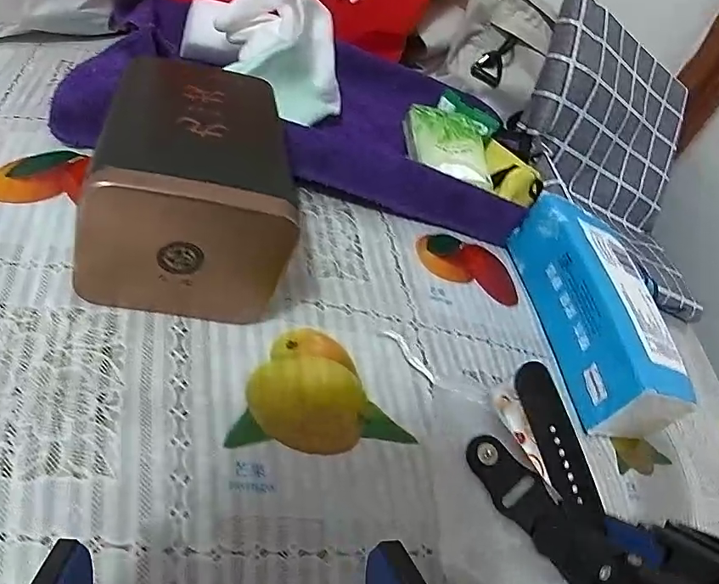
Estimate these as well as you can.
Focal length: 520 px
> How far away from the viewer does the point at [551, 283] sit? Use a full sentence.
From where the picture was taken, the point at [551, 283] is about 0.338 m away.
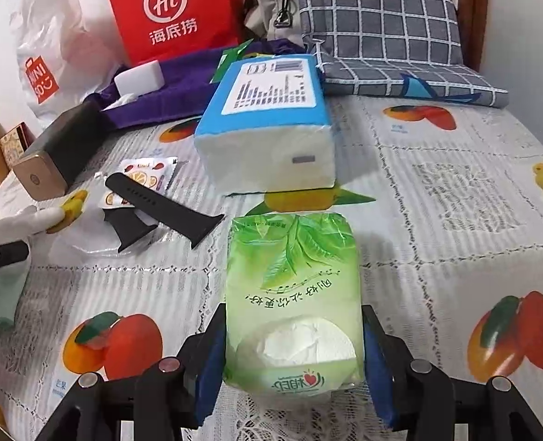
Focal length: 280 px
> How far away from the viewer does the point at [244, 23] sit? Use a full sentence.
From where the picture was taken, the point at [244, 23] is about 0.431 m away.
